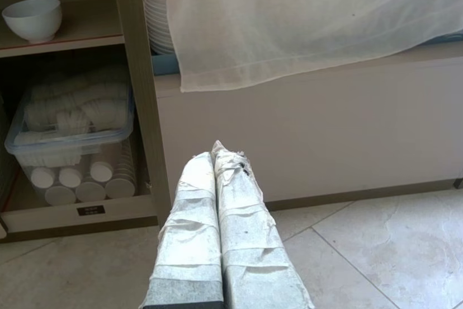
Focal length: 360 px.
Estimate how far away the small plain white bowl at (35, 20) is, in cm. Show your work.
Actual size ≈ 10.5 cm
Opposite edges: (7, 25), (61, 17)
Size in pixels = √((61 - 7)² + (25 - 17)²) = 55 px
Distance from the camera = focal length · actual size / size in pixels = 360 · 10.5 / 55 = 68.7 cm
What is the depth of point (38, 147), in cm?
83.5
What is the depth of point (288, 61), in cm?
75.3
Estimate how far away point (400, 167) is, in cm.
97.6
